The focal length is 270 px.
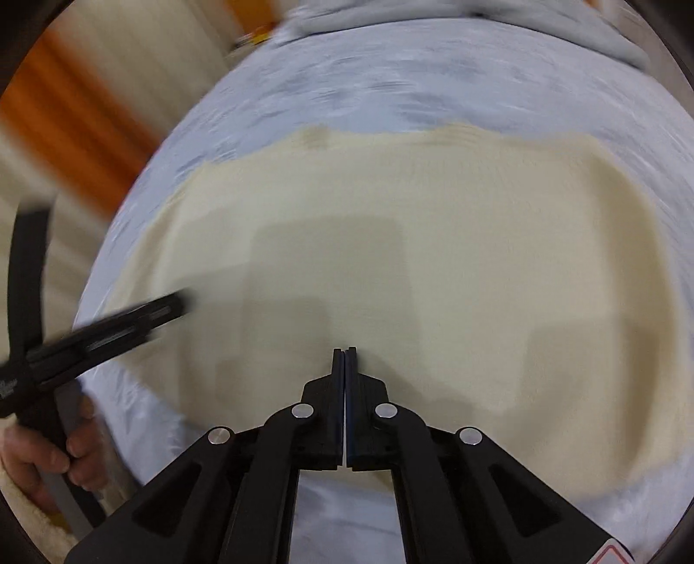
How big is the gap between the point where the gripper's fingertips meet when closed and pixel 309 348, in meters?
0.036

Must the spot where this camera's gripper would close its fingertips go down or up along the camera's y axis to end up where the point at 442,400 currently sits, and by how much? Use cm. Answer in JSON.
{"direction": "down", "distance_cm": 2.0}

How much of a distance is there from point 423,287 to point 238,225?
6.34 inches

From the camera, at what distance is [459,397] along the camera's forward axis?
124 millimetres

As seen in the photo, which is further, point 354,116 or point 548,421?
point 354,116

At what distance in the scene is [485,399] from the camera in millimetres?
120

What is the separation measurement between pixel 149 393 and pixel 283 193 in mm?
228

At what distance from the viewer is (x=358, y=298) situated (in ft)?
0.518

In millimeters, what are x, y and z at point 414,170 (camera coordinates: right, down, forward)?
(51, -92, 187)

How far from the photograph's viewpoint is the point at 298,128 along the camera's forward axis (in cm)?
28.2

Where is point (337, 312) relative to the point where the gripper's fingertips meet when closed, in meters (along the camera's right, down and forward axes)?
(-0.007, -0.024, 0.029)

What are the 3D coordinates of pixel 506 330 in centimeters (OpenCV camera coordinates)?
(9.1, 2.2, 13.3)

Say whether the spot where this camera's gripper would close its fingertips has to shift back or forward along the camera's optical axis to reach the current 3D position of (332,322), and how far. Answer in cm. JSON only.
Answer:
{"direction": "forward", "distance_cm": 2.7}

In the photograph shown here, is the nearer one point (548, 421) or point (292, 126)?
point (548, 421)

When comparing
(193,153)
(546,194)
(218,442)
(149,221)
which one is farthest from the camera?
(193,153)

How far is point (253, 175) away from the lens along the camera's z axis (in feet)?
0.782

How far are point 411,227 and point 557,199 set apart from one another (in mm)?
128

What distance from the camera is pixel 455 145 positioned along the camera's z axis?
18.9 centimetres

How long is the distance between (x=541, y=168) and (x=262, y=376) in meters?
0.271

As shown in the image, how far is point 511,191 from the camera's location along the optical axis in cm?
16.7

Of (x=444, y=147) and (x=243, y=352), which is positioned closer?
(x=243, y=352)

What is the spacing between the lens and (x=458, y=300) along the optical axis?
0.143m

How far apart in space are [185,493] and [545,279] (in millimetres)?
202

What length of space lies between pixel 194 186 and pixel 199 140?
7.93 inches

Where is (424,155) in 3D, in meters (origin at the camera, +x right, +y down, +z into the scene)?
(0.062, -0.110, 0.191)

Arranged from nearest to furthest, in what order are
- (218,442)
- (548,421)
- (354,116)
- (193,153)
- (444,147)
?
(218,442)
(548,421)
(444,147)
(354,116)
(193,153)

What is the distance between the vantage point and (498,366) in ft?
0.412
